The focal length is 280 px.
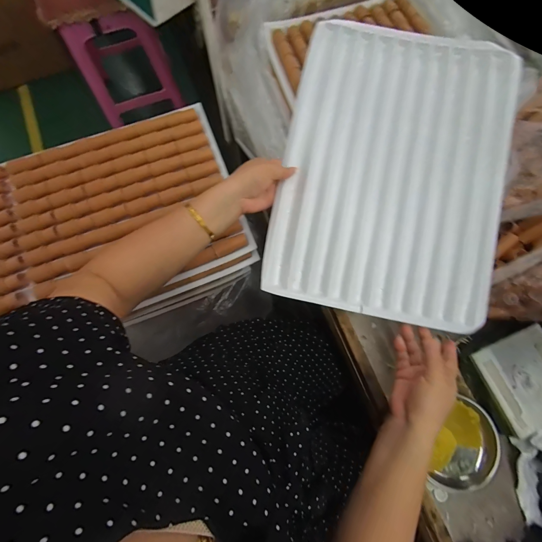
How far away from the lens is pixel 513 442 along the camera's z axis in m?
0.41

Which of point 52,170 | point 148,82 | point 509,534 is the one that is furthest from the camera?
point 148,82

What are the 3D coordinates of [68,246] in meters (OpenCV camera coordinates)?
(-0.337, -0.041, 0.463)

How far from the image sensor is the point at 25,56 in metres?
1.32

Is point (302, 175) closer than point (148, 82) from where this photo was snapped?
Yes

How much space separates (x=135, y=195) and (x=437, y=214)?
0.49 m

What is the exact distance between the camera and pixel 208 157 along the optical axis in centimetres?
51.0

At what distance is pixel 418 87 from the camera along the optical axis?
437mm

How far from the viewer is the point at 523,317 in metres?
0.44

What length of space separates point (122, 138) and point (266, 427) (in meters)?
0.53

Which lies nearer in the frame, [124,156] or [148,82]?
[124,156]

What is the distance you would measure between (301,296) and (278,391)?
14.8 centimetres

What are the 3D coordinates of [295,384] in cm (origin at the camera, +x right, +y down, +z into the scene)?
(4.5, 21.2, 51.8)

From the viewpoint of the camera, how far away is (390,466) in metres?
0.32

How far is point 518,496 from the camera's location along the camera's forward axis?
40.3 centimetres

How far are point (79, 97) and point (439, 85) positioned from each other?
187.1cm

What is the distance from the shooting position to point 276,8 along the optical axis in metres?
0.51

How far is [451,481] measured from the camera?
394 millimetres

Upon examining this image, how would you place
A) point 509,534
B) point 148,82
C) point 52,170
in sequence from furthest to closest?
point 148,82 → point 52,170 → point 509,534

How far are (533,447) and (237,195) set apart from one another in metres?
0.55

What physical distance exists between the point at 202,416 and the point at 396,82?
528 millimetres

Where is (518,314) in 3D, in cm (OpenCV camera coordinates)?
(38.9, 6.9, 43.6)

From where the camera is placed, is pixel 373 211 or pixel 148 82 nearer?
pixel 373 211
